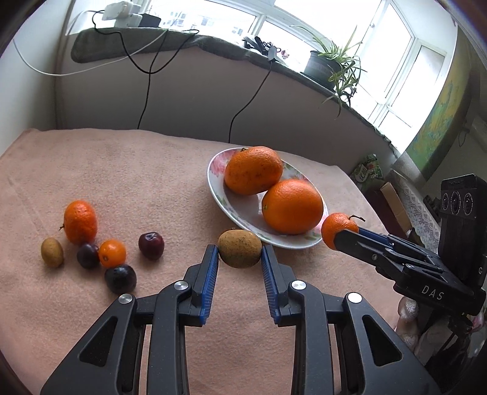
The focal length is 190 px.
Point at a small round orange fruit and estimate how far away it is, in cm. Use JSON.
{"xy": [293, 203], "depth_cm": 19.0}
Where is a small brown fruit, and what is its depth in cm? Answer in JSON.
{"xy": [239, 247], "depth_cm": 11.2}
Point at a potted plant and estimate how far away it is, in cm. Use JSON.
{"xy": [337, 70], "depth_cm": 38.8}
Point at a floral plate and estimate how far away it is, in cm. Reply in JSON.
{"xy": [244, 210], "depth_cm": 22.3}
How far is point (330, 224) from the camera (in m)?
0.15
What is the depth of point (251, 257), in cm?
11.2
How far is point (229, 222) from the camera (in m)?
0.21
